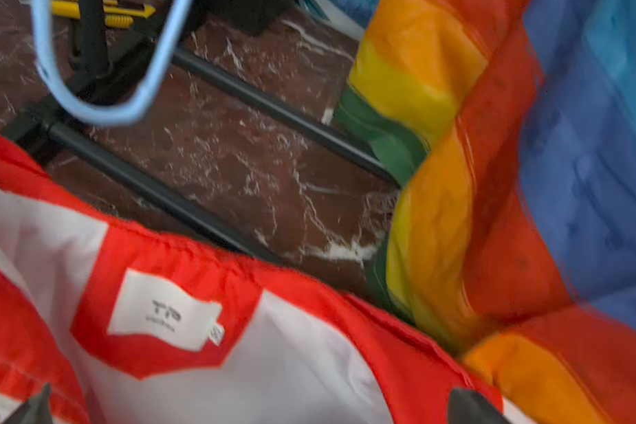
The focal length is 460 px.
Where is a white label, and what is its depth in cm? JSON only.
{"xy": [158, 309], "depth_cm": 21.4}
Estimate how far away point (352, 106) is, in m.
0.46
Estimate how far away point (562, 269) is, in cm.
19.4
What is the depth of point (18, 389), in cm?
14.8
